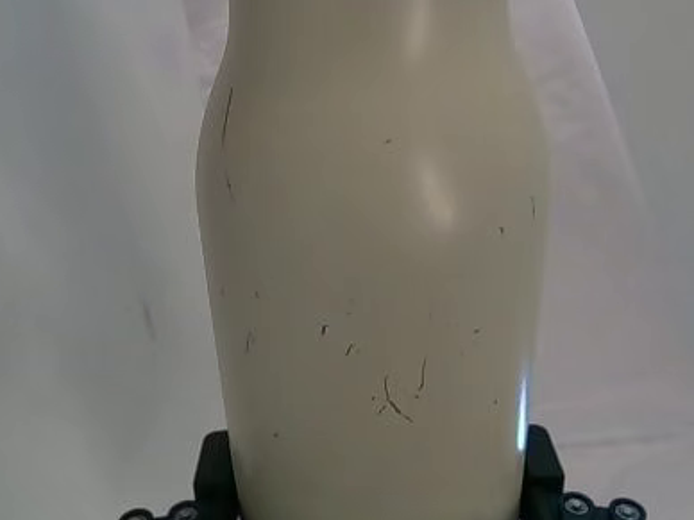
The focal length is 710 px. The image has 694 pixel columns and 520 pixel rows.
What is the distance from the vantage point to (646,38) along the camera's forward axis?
625 millimetres

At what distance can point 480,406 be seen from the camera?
131 millimetres

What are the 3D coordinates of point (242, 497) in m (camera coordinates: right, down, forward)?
(-0.022, 0.050, 0.152)

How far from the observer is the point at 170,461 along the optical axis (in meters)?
0.33

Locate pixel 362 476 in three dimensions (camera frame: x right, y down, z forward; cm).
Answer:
(0.3, 4.0, 13.3)

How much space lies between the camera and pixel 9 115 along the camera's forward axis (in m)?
0.27

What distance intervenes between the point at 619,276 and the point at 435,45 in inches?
18.04

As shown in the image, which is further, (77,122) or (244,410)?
(77,122)

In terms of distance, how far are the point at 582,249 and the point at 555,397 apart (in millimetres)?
111

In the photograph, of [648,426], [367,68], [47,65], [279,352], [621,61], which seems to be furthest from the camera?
[621,61]

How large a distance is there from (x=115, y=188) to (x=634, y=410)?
0.38 meters

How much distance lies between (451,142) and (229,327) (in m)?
0.05

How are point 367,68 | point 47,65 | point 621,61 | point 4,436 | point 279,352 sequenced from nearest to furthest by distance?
point 367,68, point 279,352, point 4,436, point 47,65, point 621,61

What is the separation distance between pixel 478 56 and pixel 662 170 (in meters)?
0.60

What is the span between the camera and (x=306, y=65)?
0.342 ft

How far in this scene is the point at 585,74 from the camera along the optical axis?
0.55 m

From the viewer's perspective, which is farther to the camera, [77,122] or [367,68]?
[77,122]

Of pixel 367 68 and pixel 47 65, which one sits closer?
pixel 367 68

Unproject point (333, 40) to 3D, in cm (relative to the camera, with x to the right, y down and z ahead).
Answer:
(-0.2, -3.2, 10.2)

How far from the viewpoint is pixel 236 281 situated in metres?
0.12

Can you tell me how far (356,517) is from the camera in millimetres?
138

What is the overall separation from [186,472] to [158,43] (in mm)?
288

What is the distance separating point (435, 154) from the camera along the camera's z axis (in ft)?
0.35
